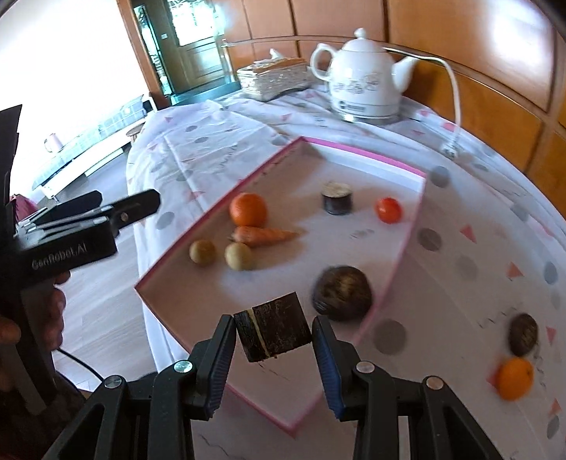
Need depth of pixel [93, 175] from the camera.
72.7 inches

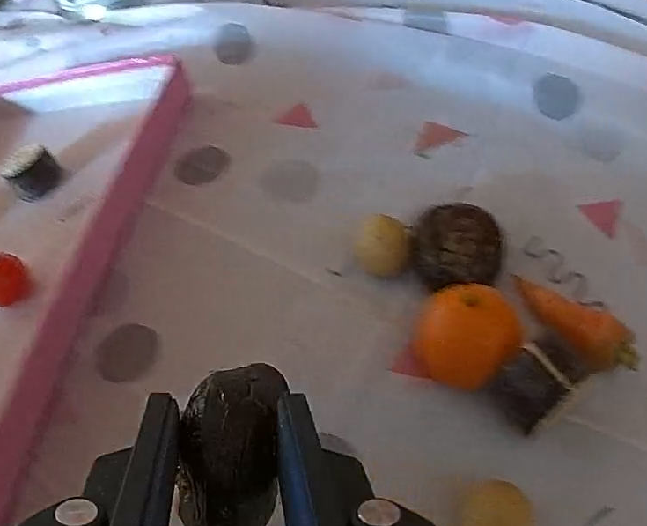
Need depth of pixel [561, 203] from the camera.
10.3 inches

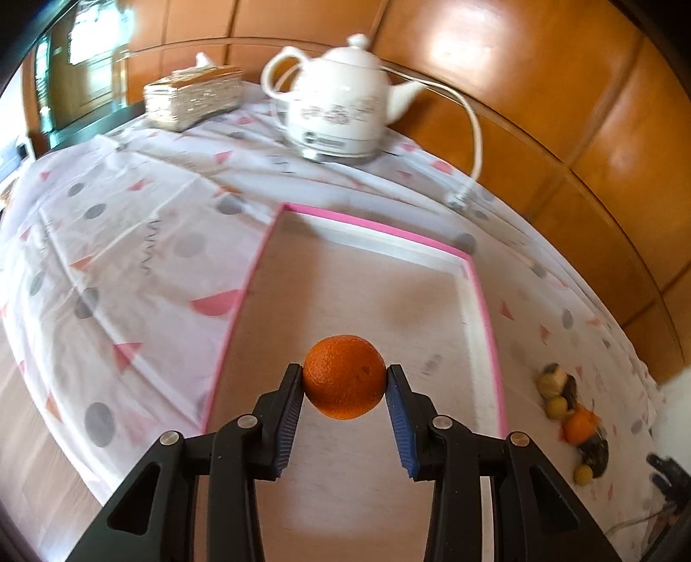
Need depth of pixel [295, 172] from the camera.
11.4 inches

